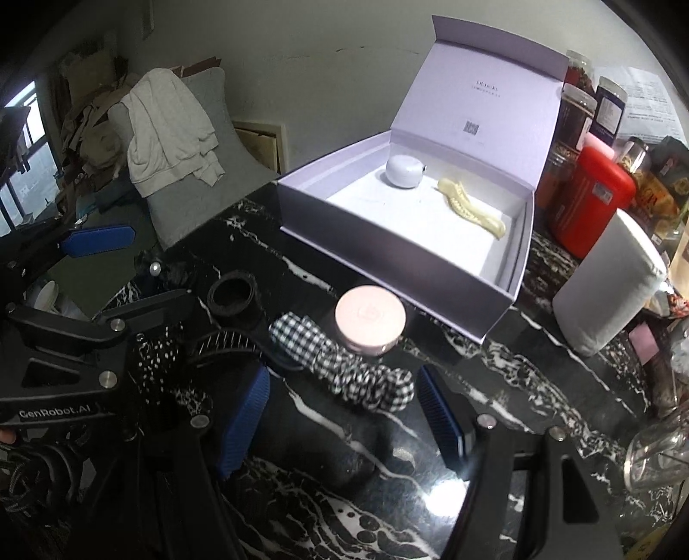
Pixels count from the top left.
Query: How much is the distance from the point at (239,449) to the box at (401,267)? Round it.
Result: 0.17 meters.
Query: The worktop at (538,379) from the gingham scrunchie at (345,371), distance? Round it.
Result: 0.17 meters.
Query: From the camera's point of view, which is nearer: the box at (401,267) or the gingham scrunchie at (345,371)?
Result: The gingham scrunchie.
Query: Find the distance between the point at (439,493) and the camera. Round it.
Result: 0.13 meters.
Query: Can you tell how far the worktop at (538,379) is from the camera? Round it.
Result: 0.17 meters.
